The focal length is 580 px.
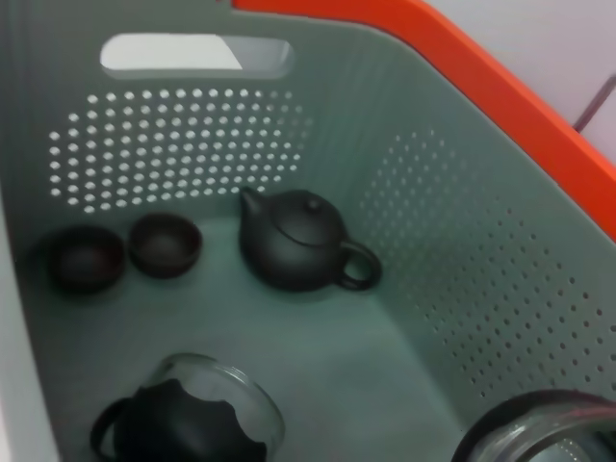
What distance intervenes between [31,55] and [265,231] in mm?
175

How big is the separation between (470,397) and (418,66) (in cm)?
21.1

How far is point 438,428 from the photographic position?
1.245 ft

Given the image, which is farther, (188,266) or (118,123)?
(188,266)

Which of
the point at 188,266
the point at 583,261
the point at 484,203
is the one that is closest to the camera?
the point at 583,261

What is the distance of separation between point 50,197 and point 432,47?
0.244 meters

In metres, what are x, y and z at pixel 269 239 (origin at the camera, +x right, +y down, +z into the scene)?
(-0.030, 0.003, 0.394)

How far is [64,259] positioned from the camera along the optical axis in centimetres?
36.2

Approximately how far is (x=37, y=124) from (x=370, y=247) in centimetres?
23.6

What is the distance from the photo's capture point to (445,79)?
0.348 meters

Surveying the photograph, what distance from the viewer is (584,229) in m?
0.293

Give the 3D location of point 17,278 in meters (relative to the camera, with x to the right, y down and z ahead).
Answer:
(-0.179, 0.027, 0.356)

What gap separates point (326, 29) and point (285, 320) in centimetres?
19.2

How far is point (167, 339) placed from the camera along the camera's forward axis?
0.367m

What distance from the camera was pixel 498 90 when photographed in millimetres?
321

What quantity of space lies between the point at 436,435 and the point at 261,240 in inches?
6.70

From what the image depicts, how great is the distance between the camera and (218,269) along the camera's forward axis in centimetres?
41.6

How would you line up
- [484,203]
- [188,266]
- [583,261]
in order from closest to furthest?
[583,261] < [484,203] < [188,266]

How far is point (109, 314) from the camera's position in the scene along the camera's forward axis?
366 millimetres

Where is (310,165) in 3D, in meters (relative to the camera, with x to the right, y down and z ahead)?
(-0.003, -0.051, 0.429)

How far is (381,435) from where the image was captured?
0.364 meters

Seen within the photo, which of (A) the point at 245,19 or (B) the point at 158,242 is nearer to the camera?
(A) the point at 245,19

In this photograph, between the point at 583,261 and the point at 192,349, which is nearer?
the point at 583,261
